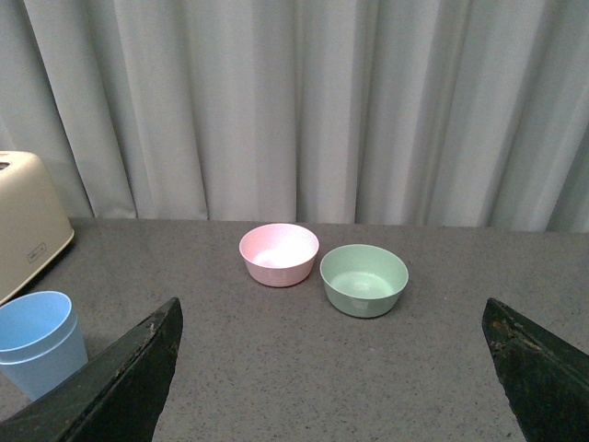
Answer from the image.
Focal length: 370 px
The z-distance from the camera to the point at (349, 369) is 41.3 centimetres.
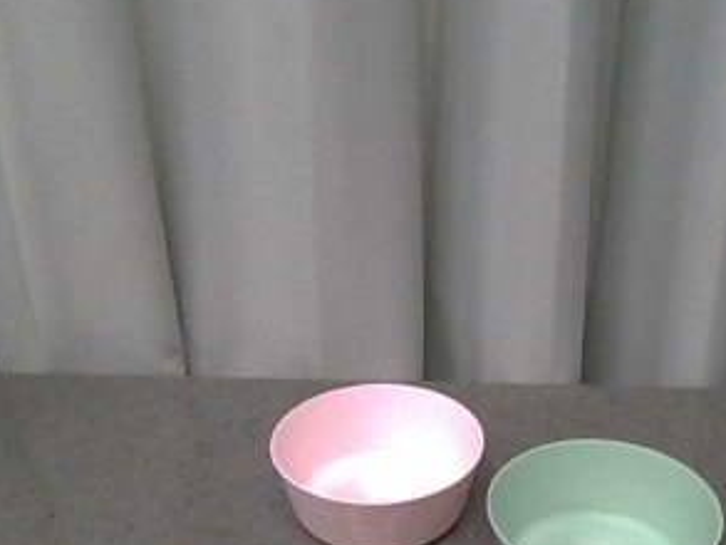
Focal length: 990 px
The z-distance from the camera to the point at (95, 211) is 66.1 centimetres.
